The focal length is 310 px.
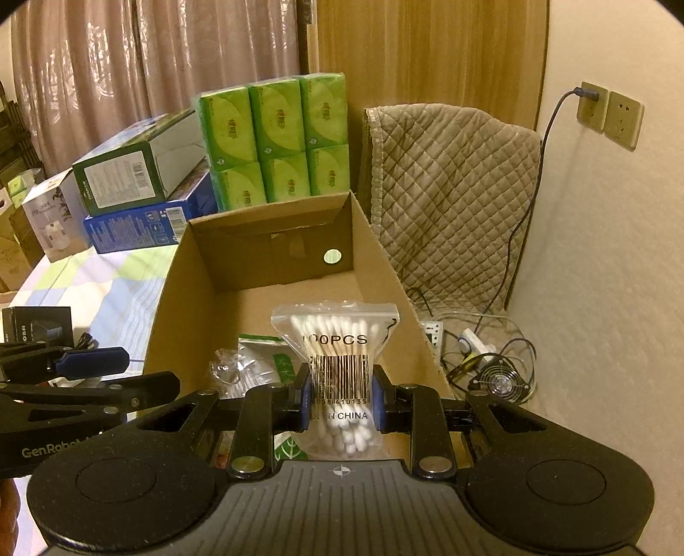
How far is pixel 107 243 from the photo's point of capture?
21.28 inches

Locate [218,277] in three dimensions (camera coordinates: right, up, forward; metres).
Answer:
(-0.173, 0.027, 0.428)

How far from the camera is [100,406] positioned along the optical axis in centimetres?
10.3

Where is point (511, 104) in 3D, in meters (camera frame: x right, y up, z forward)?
(0.381, 0.430, 0.547)

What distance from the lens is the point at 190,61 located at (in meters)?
1.035

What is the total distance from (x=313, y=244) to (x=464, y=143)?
0.413 m

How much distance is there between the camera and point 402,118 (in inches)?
21.35

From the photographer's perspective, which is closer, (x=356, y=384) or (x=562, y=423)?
(x=356, y=384)

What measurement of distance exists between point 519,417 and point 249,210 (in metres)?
0.365

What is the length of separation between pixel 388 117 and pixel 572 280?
503 mm

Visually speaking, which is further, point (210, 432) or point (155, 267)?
point (155, 267)

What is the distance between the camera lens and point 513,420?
0.071 meters

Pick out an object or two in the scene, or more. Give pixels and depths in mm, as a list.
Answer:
- open cardboard box (188, 265): 347 mm
- quilted chair (449, 193): 641 mm

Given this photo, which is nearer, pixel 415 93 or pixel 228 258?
pixel 228 258

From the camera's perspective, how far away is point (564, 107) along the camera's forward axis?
460 millimetres

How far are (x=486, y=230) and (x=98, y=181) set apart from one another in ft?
2.751

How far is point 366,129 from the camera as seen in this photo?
0.555 metres

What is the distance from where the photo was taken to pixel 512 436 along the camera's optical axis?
0.060 metres
